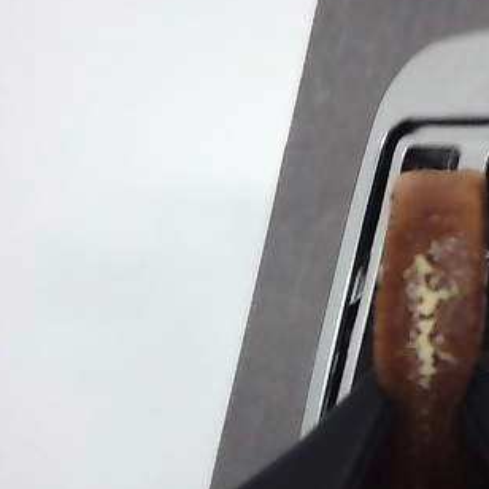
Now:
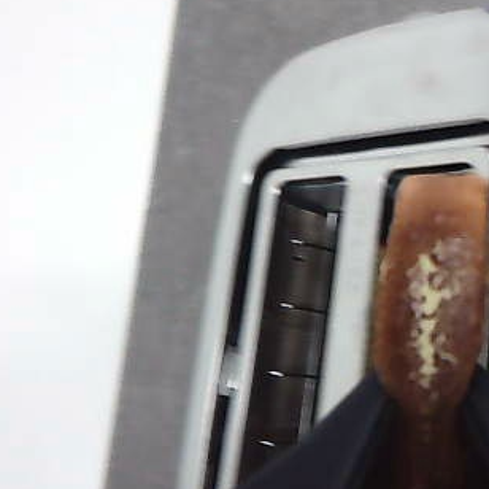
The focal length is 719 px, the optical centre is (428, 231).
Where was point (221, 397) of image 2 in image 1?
[351, 306]
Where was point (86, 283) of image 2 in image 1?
[238, 205]
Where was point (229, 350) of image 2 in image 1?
[359, 273]
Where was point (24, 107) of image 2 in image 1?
[199, 52]
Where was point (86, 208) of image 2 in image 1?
[242, 142]
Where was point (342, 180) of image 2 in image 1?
[457, 150]
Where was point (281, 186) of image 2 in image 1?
[408, 149]
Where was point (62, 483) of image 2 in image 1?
[211, 366]
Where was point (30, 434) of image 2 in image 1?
[190, 323]
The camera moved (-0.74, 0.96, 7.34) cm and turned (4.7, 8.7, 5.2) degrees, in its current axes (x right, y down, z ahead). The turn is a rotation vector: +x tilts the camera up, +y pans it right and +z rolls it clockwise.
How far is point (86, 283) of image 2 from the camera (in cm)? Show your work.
Same point in image 1: (238, 205)
Lens distortion: small
With the camera's turn undone = (238, 205) rotated by (-4.7, -8.7, -5.2) degrees = (116, 288)
Disparity in x = 116 - 86 = 30 px
Pixels from centre = 116 - 428 = -312 px
Depth = (focal length * move right - pixels from centre * move ahead) / disparity = (719 * (-0.74) - (-312) * 7.34) / 30 = (-532.06 - (-2290.08)) / 30 = 1758.02 / 30 = 58.6 cm
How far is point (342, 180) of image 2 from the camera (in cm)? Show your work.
Same point in image 1: (457, 150)
Lens distortion: small
With the camera's turn undone = (457, 150) rotated by (-4.7, -8.7, -5.2) degrees = (343, 212)
Disparity in y = 212 - 180 = 32 px
Pixels from centre = 212 - 231 = -19 px
Depth = (focal length * move down - pixels from centre * move ahead) / disparity = (719 * 0.96 - (-19) * 7.34) / 32 = (690.24 - (-139.46)) / 32 = 829.7 / 32 = 25.9 cm
